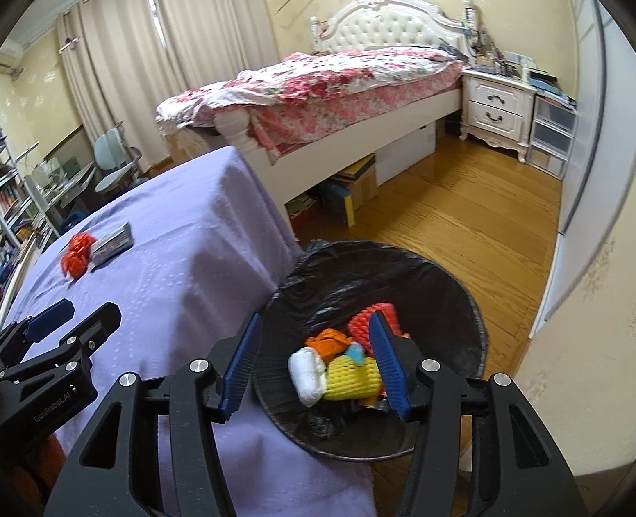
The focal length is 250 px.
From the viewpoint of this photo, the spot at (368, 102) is 85 centimetres away.
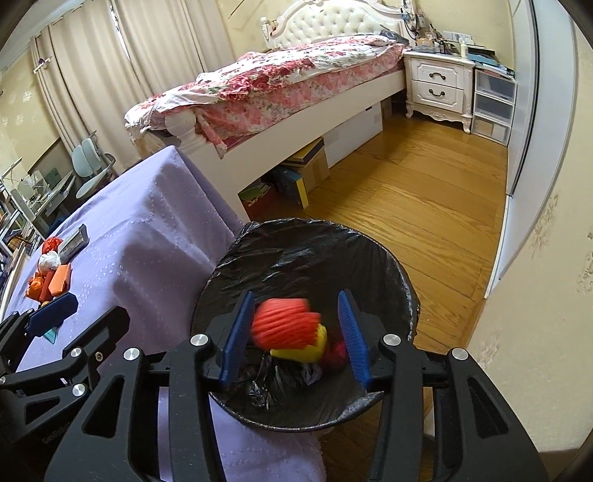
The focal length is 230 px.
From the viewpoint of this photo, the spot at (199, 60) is 216 centimetres away.
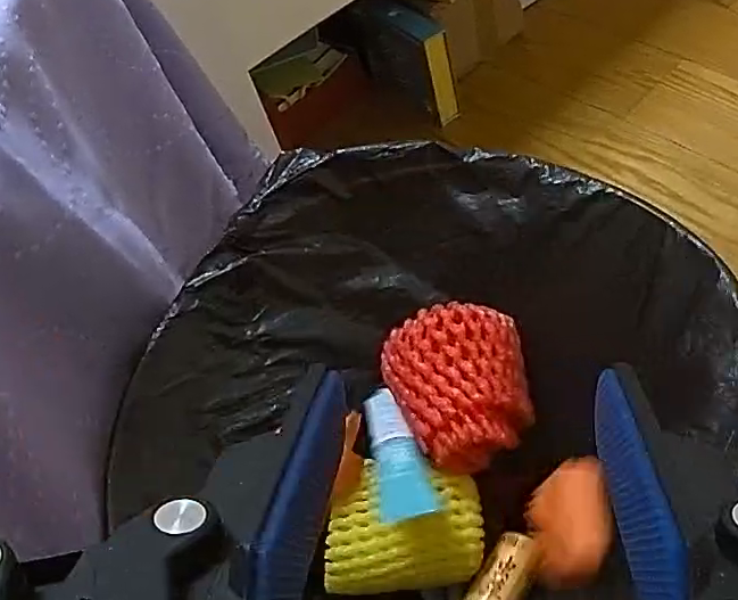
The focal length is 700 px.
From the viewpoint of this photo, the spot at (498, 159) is 32 centimetres away.
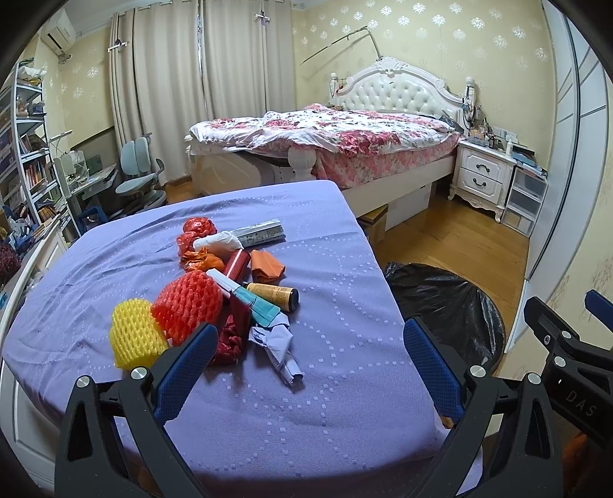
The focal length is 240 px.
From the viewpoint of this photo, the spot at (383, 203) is 118 centimetres away.
